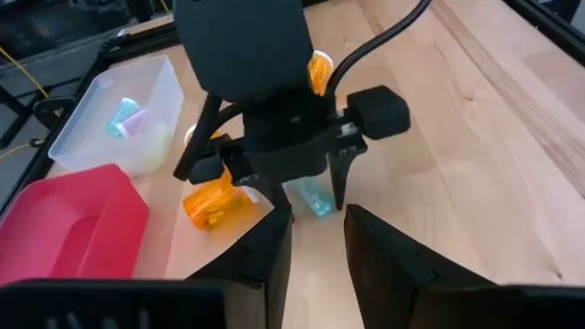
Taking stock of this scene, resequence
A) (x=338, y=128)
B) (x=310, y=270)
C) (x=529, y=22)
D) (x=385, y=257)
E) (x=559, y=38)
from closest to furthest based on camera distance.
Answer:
1. (x=385, y=257)
2. (x=338, y=128)
3. (x=310, y=270)
4. (x=559, y=38)
5. (x=529, y=22)

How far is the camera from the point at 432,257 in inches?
2.65

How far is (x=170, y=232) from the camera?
350 mm

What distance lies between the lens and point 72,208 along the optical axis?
382mm

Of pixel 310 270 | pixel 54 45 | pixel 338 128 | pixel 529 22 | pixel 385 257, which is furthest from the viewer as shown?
pixel 54 45

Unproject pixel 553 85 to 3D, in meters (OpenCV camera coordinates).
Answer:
(0.289, -0.088, 0.351)

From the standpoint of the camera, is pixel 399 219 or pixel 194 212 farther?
pixel 194 212

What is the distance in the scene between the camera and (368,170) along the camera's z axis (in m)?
0.337

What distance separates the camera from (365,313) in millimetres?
83

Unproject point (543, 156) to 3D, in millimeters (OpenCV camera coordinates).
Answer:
(237, -8, 298)

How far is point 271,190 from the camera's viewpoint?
291 mm

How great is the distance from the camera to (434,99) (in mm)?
382

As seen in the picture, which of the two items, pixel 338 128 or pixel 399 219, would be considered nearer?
pixel 338 128

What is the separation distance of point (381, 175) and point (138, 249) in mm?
273

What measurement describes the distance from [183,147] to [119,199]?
13.8cm

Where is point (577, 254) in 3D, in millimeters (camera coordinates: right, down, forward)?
(215, 68, 238)

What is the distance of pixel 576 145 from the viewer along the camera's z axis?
0.296 m

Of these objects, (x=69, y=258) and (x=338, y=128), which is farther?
(x=69, y=258)

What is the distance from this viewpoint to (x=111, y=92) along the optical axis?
0.526 metres

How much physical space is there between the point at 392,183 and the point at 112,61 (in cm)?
67.7

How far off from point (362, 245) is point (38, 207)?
416 mm

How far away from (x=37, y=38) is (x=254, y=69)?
4539mm

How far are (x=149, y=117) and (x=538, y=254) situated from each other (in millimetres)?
433
